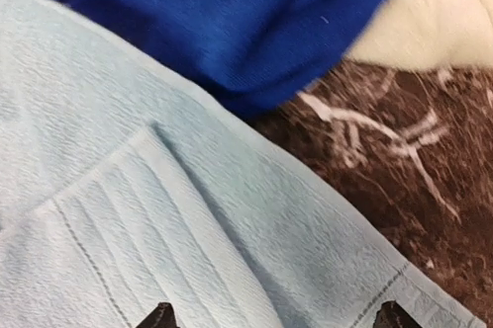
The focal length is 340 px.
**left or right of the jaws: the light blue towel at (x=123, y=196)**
Left.

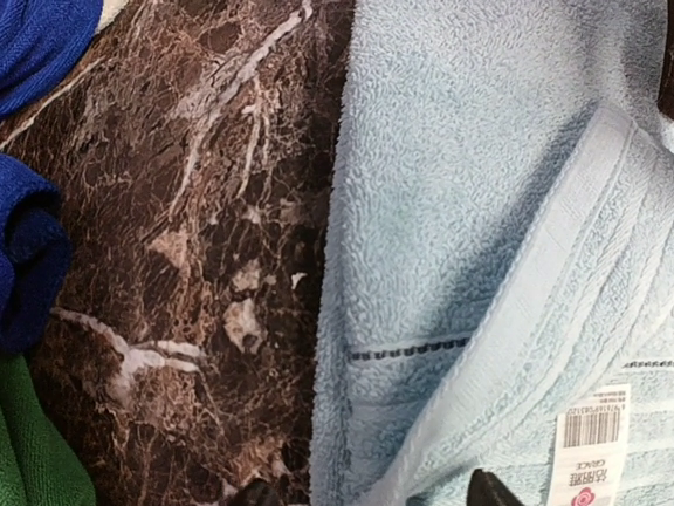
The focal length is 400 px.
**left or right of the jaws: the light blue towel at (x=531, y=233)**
Right.

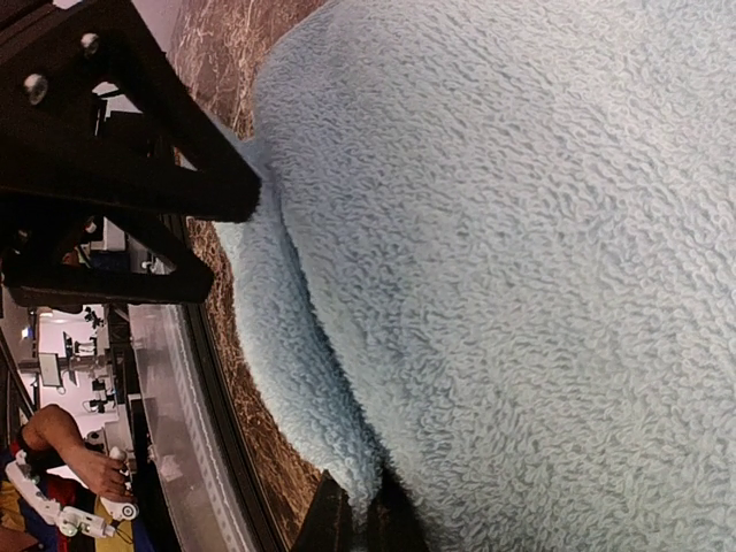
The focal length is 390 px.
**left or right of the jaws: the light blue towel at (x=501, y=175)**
Right.

